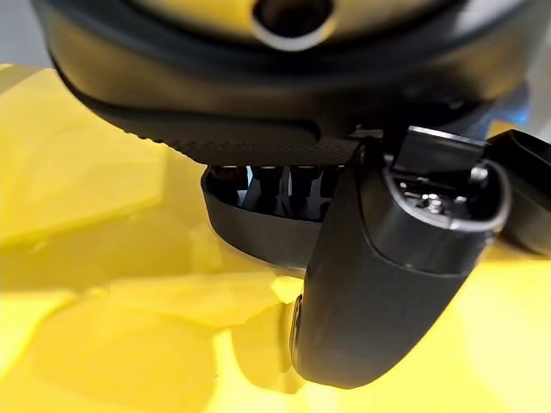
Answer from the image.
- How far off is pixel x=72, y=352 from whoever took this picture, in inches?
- 4.0in.
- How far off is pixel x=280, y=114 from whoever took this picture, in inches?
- 2.3in.
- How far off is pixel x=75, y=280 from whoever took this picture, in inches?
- 4.8in.
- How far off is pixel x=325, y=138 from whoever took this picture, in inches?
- 2.6in.
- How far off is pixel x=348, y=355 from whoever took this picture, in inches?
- 2.9in.
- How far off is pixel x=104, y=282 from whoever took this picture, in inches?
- 4.8in.
